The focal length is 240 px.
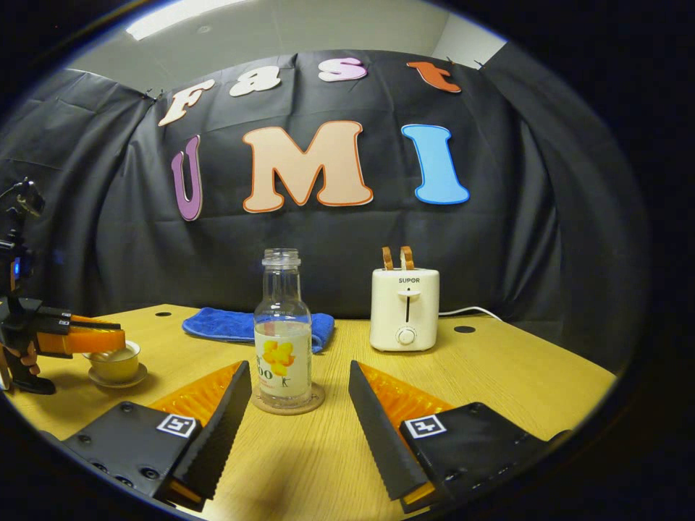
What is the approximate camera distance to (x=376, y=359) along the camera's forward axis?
35.7 centimetres

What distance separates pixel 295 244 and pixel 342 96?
23.64 inches

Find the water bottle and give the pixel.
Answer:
(283, 340)

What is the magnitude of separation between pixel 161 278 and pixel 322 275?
2.169 ft

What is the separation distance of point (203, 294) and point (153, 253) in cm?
32.9

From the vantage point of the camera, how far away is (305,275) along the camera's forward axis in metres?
0.63

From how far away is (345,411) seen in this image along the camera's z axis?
20.5 cm

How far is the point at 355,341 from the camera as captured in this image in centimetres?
46.1

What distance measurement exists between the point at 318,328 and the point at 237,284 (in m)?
0.37

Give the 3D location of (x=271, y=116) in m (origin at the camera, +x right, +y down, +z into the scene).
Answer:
(-0.229, -0.569, 0.608)

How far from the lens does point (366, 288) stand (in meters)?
0.62

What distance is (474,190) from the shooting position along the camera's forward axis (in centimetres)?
56.3

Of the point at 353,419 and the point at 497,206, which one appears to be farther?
the point at 497,206

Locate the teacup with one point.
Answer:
[116,359]

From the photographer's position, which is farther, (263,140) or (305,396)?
(263,140)

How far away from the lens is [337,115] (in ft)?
1.93

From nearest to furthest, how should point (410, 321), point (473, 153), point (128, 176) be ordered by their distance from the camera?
point (410, 321), point (473, 153), point (128, 176)

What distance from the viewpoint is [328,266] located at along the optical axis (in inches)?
24.40

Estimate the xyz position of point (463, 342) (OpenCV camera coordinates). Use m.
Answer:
(0.249, 0.185, 0.403)
